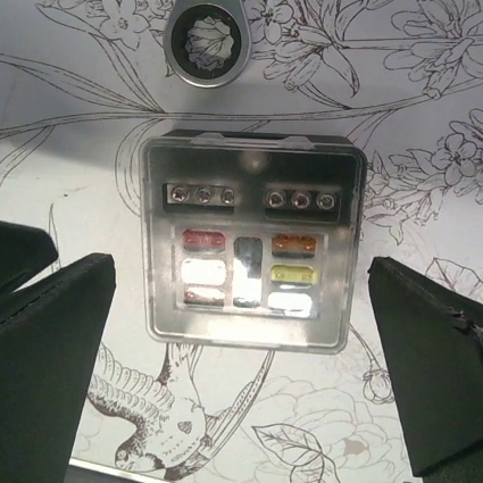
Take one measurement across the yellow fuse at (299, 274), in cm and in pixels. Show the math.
Real span ~ 1.8 cm
Edge pixels: (270, 273), (316, 276)
Apparent span = sqrt((316 - 270)**2 + (276 - 273)**2) = 46 px
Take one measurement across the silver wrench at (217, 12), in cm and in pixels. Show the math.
Real span ~ 2.9 cm
Edge pixels: (172, 12), (244, 12)
Apparent span = 244 - 172 = 72 px
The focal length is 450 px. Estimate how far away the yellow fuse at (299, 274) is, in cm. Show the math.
Depth = focal length * real span / apparent span = 450 * 1.8 / 46 = 17.6 cm
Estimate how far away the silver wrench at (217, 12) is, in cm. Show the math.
Depth = focal length * real span / apparent span = 450 * 2.9 / 72 = 18.1 cm
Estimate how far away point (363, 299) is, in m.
0.218
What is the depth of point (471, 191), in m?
0.198
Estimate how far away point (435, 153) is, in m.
0.194
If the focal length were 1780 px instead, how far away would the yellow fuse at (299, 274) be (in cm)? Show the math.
Depth = focal length * real span / apparent span = 1780 * 1.8 / 46 = 69.7 cm
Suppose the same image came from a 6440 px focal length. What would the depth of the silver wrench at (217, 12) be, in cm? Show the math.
Depth = focal length * real span / apparent span = 6440 * 2.9 / 72 = 259.4 cm
